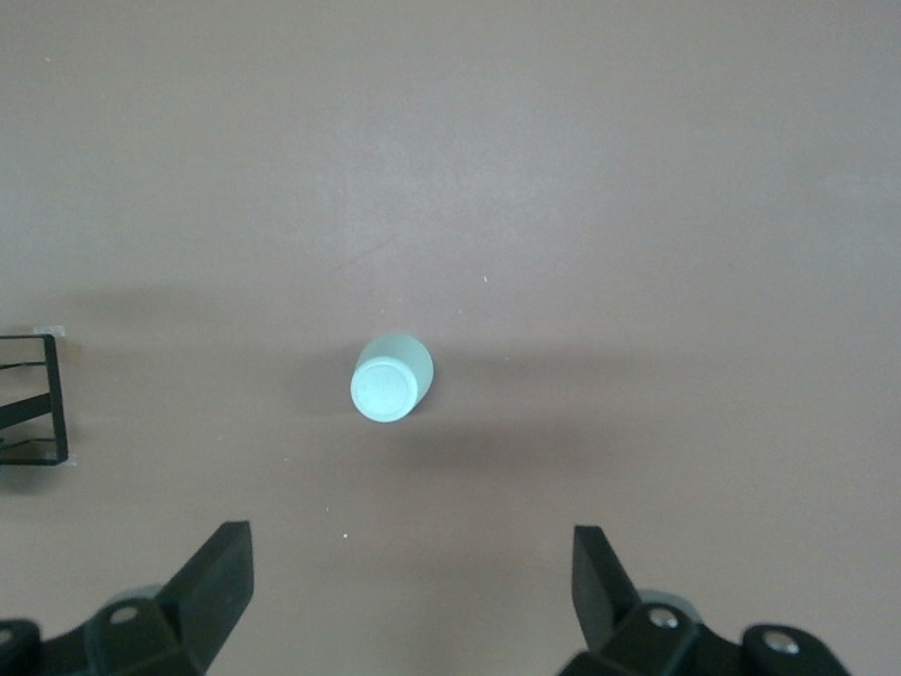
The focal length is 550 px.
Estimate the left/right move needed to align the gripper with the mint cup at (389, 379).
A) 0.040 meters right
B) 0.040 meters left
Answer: B) 0.040 meters left
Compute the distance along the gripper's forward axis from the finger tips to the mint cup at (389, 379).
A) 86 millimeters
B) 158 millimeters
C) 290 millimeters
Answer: C) 290 millimeters
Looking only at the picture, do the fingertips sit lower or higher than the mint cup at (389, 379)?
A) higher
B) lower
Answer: B) lower
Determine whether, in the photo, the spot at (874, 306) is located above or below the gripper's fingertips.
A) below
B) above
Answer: B) above
